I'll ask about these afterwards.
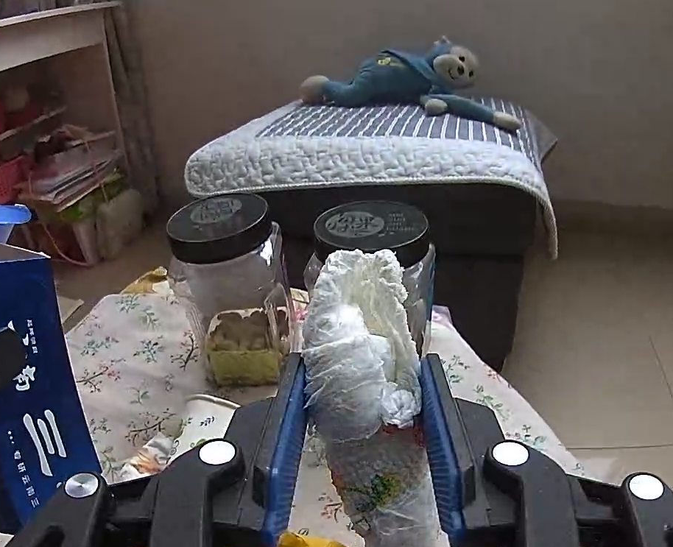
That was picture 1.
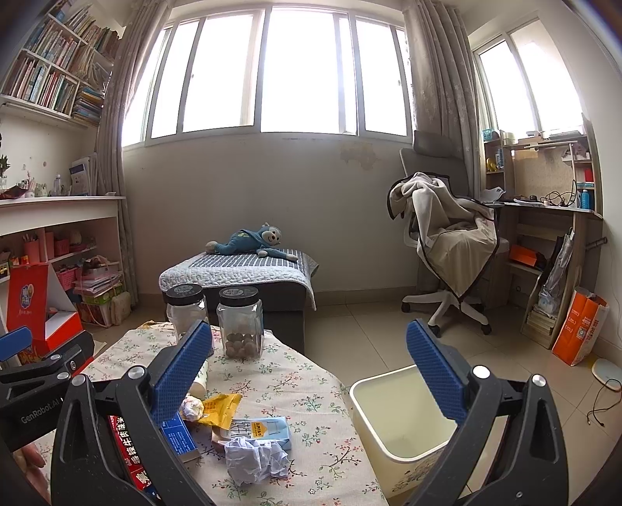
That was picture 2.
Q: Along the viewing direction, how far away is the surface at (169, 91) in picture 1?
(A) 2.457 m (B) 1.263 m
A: B
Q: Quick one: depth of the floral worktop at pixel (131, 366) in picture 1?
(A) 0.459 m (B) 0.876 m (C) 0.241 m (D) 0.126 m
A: A
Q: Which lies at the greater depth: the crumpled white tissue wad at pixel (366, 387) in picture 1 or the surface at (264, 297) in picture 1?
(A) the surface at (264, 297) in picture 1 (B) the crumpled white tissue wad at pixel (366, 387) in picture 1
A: A
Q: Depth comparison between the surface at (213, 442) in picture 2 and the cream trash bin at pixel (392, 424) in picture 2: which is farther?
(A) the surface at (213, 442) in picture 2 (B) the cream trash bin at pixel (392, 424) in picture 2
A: B
